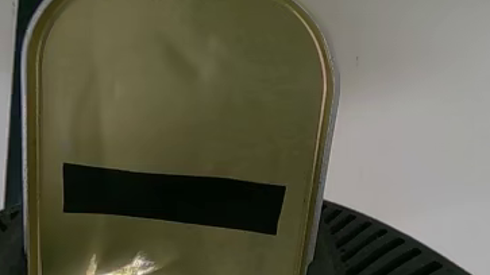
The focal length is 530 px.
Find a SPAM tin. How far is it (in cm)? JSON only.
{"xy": [178, 107], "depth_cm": 9.3}
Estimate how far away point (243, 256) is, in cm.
9.8
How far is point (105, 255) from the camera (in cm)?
9.9
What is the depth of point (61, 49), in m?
0.093
